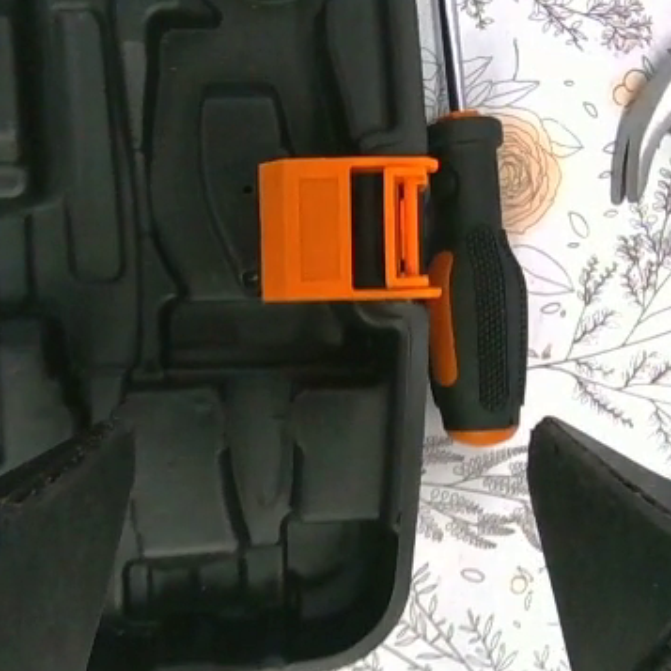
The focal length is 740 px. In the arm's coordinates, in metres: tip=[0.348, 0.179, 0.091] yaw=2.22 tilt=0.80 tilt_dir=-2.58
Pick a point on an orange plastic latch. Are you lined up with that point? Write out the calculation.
Orange plastic latch: at (307, 207)
Spot straight below the gripper: (312, 392)
Error right in the picture ≈ -0.002 m
Error up in the picture ≈ 0.049 m
Picture right, in the arm's axes = (cos(yaw), sin(yaw)) = (cos(2.22), sin(2.22)) = (-0.605, 0.797)
Picture up, in the arm's axes = (-sin(yaw), cos(yaw)) = (-0.797, -0.605)
Move = error right × picture right + error up × picture up = -0.002 × (-0.605, 0.797) + 0.049 × (-0.797, -0.605) = (-0.038, -0.031) m
New position = tip + move = (0.348, 0.179) + (-0.038, -0.031) = (0.310, 0.148) m
Distance to move = √((-0.038)² + (-0.031)²) = 0.049 m
Lined up (within 0.02 m)? 0.049 ≥ 0.02, so no
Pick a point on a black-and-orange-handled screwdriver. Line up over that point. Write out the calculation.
Black-and-orange-handled screwdriver: at (478, 316)
Spot straight below the gripper: (312, 392)
Error right in the picture ≈ 0.046 m
Error up in the picture ≈ 0.021 m
Picture right, in the arm's axes = (cos(yaw), sin(yaw)) = (cos(2.22), sin(2.22)) = (-0.605, 0.797)
Picture up, in the arm's axes = (-sin(yaw), cos(yaw)) = (-0.797, -0.605)
Move = error right × picture right + error up × picture up = 0.046 × (-0.605, 0.797) + 0.021 × (-0.797, -0.605) = (-0.045, 0.024) m
New position = tip + move = (0.348, 0.179) + (-0.045, 0.024) = (0.303, 0.203) m
Distance to move = √((-0.045)² + 0.024²) = 0.051 m
Lined up before moving (within 0.02 m)? 0.051 ≥ 0.02, so no
